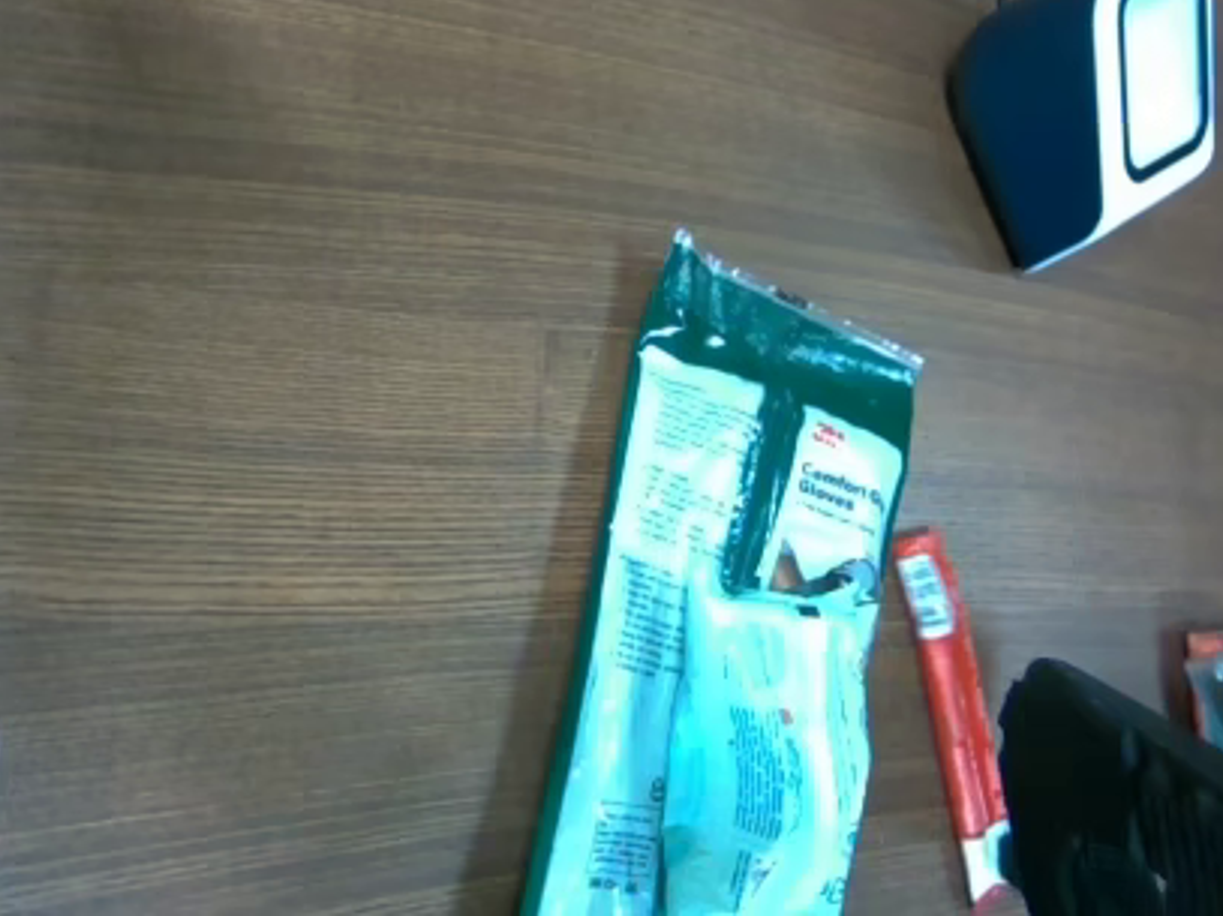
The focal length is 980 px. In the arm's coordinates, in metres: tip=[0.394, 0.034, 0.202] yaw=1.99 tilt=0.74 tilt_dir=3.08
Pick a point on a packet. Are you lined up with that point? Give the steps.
Packet: pixel (713, 746)
Where the gripper would land, going straight down: (216, 608)
Offset right in the picture: about 0.156 m
Offset up in the picture: about -0.044 m
Picture right, in the arm's axes = (cos(yaw), sin(yaw)) = (cos(1.99), sin(1.99)) = (-0.407, 0.913)
Picture up, in the arm's axes = (-sin(yaw), cos(yaw)) = (-0.913, -0.407)
Move = offset right * picture right + offset up * picture up = 0.156 * (-0.407, 0.913) + (-0.044) * (-0.913, -0.407) = (-0.023, 0.160) m
Target = tip + move = (0.394, 0.034) + (-0.023, 0.160) = (0.371, 0.194) m
Length of the move = sqrt((-0.023)^2 + 0.160^2) = 0.162 m
Lined up (within 0.02 m)? 0.162 >= 0.02, so no
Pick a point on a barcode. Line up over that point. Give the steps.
Barcode: pixel (927, 596)
Where the gripper would land, going straight down: (216, 608)
Offset right in the picture: about 0.285 m
Offset up in the picture: about 0.002 m
Picture right, in the arm's axes = (cos(yaw), sin(yaw)) = (cos(1.99), sin(1.99)) = (-0.407, 0.913)
Picture up, in the arm's axes = (-sin(yaw), cos(yaw)) = (-0.913, -0.407)
Move = offset right * picture right + offset up * picture up = 0.285 * (-0.407, 0.913) + 0.002 * (-0.913, -0.407) = (-0.118, 0.259) m
Target = tip + move = (0.394, 0.034) + (-0.118, 0.259) = (0.276, 0.293) m
Length of the move = sqrt((-0.118)^2 + 0.259^2) = 0.285 m
Already lined up (within 0.02 m)? 0.285 >= 0.02, so no
